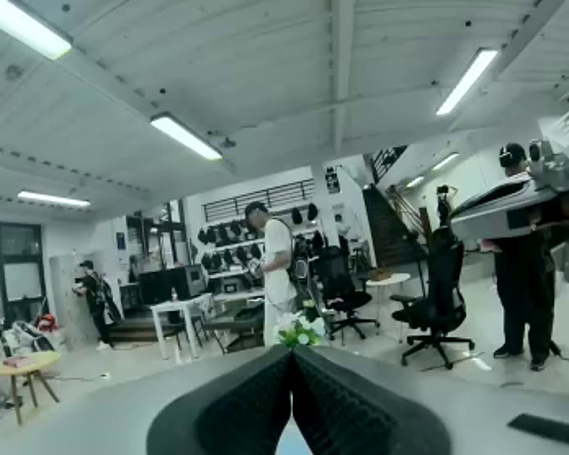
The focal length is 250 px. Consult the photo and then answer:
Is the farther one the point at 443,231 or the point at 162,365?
the point at 162,365

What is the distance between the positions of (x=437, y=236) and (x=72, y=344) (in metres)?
5.886

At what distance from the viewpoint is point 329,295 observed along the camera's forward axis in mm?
3364

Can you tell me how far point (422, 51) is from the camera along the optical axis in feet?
6.803

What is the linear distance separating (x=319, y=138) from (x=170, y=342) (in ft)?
13.802

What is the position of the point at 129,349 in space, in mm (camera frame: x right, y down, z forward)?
(-2599, 2056, 3559)

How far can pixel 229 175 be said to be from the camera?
458.5cm

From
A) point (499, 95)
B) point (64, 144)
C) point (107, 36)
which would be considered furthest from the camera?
point (499, 95)

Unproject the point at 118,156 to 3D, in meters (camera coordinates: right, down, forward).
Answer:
(-2.354, -0.999, 3.068)

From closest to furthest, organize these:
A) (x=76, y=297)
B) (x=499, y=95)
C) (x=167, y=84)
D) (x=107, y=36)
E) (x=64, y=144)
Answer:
(x=107, y=36) < (x=167, y=84) < (x=64, y=144) < (x=499, y=95) < (x=76, y=297)

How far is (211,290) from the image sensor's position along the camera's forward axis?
12.883ft

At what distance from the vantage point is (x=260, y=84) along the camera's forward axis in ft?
7.743

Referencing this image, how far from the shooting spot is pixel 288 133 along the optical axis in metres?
3.618

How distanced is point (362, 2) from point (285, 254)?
213.5cm

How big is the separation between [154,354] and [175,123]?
323.5 cm

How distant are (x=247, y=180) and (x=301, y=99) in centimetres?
222.2

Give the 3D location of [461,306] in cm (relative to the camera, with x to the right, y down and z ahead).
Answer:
(149.4, 67.9, 177.5)

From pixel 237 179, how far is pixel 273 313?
311.5 cm

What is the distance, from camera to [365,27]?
1.749 m

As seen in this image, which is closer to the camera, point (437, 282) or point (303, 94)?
point (437, 282)

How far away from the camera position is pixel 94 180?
344.4cm

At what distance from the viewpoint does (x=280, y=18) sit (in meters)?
1.582

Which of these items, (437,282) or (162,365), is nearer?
(437,282)
